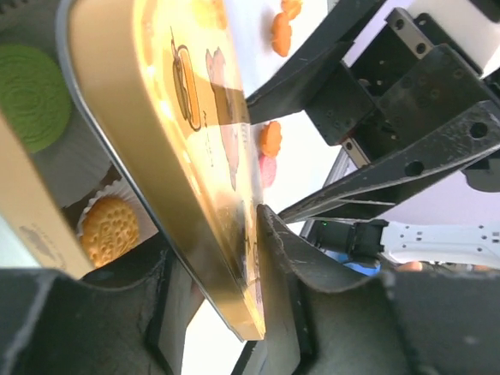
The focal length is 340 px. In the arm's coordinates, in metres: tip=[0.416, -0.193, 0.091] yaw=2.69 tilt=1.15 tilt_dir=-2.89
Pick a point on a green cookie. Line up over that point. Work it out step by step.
Green cookie: pixel (23, 79)
Where the gripper would land: (119, 189)
Gap right in the picture ≈ -0.042 m
Gap up in the picture ≈ 0.057 m
Picture right, in the arm's axes = (cos(yaw), sin(yaw)) = (cos(2.69), sin(2.69)) = (-0.900, 0.436)
Picture up, in the arm's axes = (-sin(yaw), cos(yaw)) = (-0.436, -0.900)
Move = gap right × picture right + gap up × picture up = -0.042 × (-0.900, 0.436) + 0.057 × (-0.436, -0.900) = (0.013, -0.070) m
Target = tip + move = (0.416, -0.193) + (0.013, -0.070) = (0.429, -0.263) m
Distance to move = √(0.013² + (-0.070)²) = 0.071 m
Already lined up (within 0.02 m)? 0.071 ≥ 0.02, so no
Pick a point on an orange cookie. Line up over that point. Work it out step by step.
Orange cookie: pixel (109, 225)
Where the gripper would land: (119, 189)
Gap right in the picture ≈ -0.010 m
Gap up in the picture ≈ -0.018 m
Picture right, in the arm's axes = (cos(yaw), sin(yaw)) = (cos(2.69), sin(2.69)) = (-0.900, 0.436)
Picture up, in the arm's axes = (-sin(yaw), cos(yaw)) = (-0.436, -0.900)
Move = gap right × picture right + gap up × picture up = -0.010 × (-0.900, 0.436) + (-0.018) × (-0.436, -0.900) = (0.017, 0.012) m
Target = tip + move = (0.416, -0.193) + (0.017, 0.012) = (0.433, -0.181) m
Distance to move = √(0.017² + 0.012²) = 0.021 m
Already lined up (within 0.02 m)? 0.021 ≥ 0.02, so no
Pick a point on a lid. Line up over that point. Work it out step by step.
Lid: pixel (146, 45)
Where the gripper would land: (119, 189)
Gap right in the picture ≈ -0.070 m, after correcting for the viewing angle (in raw pixels, the point is right of the landing spot)
Gap up in the picture ≈ 0.062 m
Picture right, in the arm's axes = (cos(yaw), sin(yaw)) = (cos(2.69), sin(2.69)) = (-0.900, 0.436)
Picture up, in the arm's axes = (-sin(yaw), cos(yaw)) = (-0.436, -0.900)
Move = gap right × picture right + gap up × picture up = -0.070 × (-0.900, 0.436) + 0.062 × (-0.436, -0.900) = (0.036, -0.086) m
Target = tip + move = (0.416, -0.193) + (0.036, -0.086) = (0.452, -0.279) m
Distance to move = √(0.036² + (-0.086)²) = 0.093 m
Already lined up (within 0.02 m)? 0.093 ≥ 0.02, so no
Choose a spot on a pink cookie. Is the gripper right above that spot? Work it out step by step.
Pink cookie: pixel (269, 165)
Where the gripper would land: (119, 189)
Gap right in the picture ≈ 0.239 m
Gap up in the picture ≈ -0.039 m, after correcting for the viewing angle (in raw pixels, the point is above the landing spot)
Picture right, in the arm's axes = (cos(yaw), sin(yaw)) = (cos(2.69), sin(2.69)) = (-0.900, 0.436)
Picture up, in the arm's axes = (-sin(yaw), cos(yaw)) = (-0.436, -0.900)
Move = gap right × picture right + gap up × picture up = 0.239 × (-0.900, 0.436) + (-0.039) × (-0.436, -0.900) = (-0.198, 0.139) m
Target = tip + move = (0.416, -0.193) + (-0.198, 0.139) = (0.218, -0.054) m
Distance to move = √((-0.198)² + 0.139²) = 0.242 m
Lined up (within 0.02 m)? 0.242 ≥ 0.02, so no
